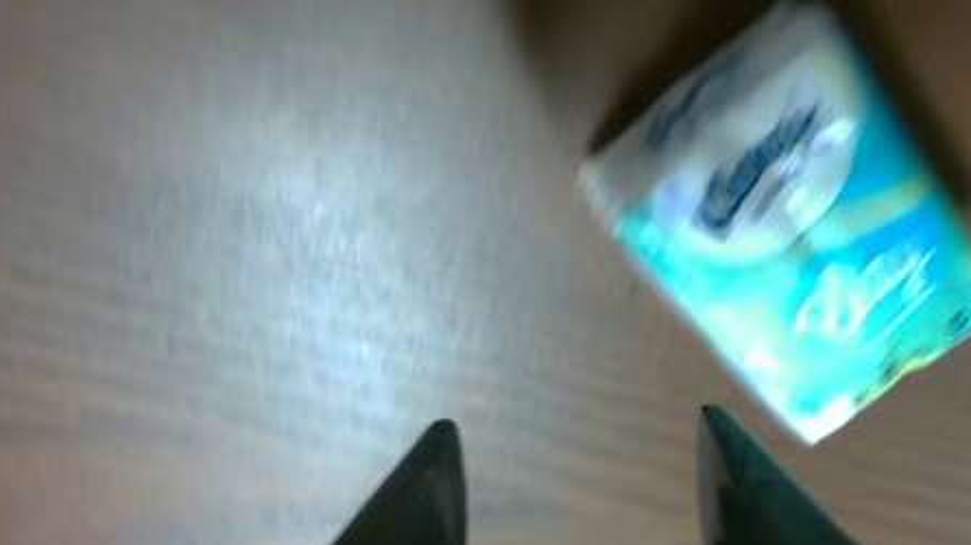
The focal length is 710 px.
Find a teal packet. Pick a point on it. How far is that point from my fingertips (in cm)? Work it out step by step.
Where the fingertips would meet: at (562, 474), depth ≈ 9.5 cm
Teal packet: at (775, 208), depth ≈ 12.2 cm
Ahead = object depth - fingertip depth = 12.2 - 9.5 = 2.7 cm
Right of the fingertips ≈ 3.7 cm
Down from the fingertips ≈ -3.6 cm
Straight-line distance = √(ahead² + right² + down²) = √(2.7² + 3.7² + (-3.6)²) = 5.8 cm
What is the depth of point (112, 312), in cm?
15.4
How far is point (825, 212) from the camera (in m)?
0.12
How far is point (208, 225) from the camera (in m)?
0.15
